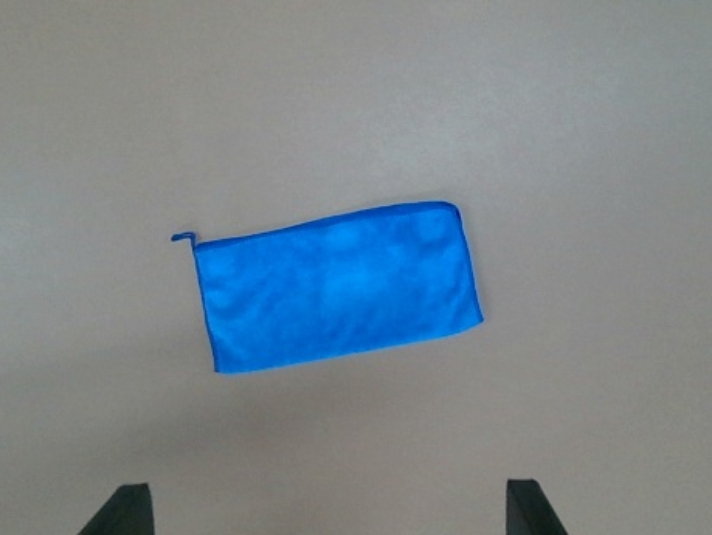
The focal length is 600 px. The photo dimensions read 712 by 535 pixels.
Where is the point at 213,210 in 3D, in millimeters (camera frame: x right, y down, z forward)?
(-154, -62, 655)

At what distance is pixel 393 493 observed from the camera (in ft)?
2.223

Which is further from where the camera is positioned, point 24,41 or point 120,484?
point 120,484

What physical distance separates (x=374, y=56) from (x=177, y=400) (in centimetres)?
43.5

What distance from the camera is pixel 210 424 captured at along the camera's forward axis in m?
0.679

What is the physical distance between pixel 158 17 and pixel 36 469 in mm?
523

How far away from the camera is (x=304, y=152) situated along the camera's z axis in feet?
2.115

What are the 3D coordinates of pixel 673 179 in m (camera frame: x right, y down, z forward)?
(0.339, -0.094, 0.630)

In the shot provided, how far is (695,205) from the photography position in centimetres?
63.1

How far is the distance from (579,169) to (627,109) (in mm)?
80

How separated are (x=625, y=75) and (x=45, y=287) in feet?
2.191

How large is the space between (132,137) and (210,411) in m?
0.313

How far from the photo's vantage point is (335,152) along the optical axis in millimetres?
643

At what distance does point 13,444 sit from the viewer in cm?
68.9

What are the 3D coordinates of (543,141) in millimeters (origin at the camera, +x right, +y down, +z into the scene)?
(199, -133, 632)

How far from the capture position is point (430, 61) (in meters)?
0.629

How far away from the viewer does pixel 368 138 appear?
2.101 ft

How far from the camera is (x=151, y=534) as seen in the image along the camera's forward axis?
15.3 cm

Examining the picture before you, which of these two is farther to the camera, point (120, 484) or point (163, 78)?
point (120, 484)

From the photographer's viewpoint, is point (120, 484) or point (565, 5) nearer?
point (565, 5)

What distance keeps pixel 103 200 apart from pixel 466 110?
1.323ft
